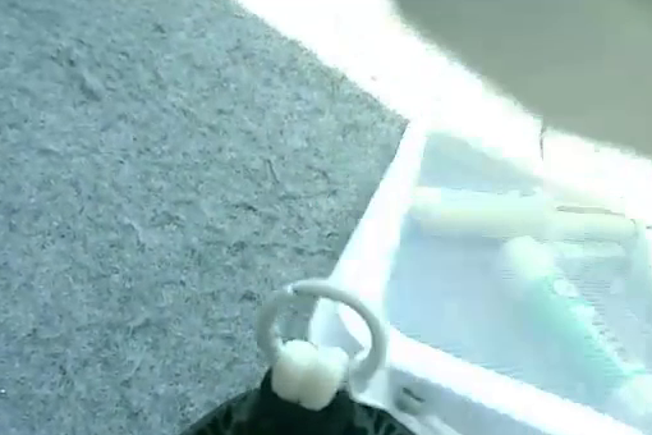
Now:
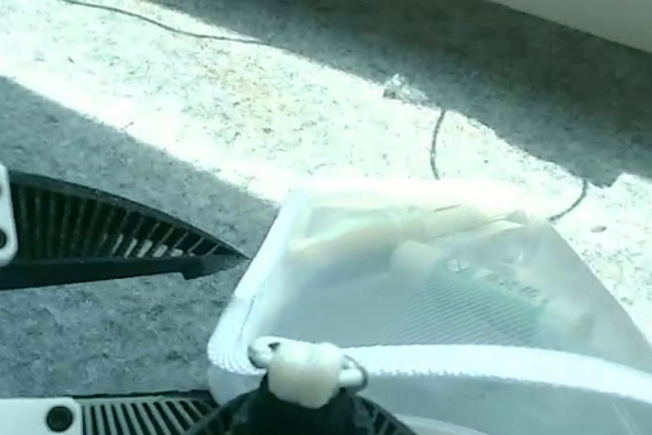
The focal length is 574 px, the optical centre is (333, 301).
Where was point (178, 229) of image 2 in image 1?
moved
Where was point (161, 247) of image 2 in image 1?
moved
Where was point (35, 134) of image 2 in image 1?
[139, 44]
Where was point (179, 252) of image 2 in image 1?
moved
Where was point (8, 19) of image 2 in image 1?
out of view
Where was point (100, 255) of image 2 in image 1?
moved
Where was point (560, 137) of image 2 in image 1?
out of view
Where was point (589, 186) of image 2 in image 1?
out of view
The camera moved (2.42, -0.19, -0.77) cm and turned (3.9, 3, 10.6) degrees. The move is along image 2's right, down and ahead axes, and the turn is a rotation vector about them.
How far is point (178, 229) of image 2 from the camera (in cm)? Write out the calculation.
Same point in image 1: it moved, so can't triangulate
Estimated depth ≈ 15.4 cm
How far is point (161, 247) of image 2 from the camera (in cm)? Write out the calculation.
Same point in image 1: it moved, so can't triangulate
Estimated depth ≈ 15.2 cm
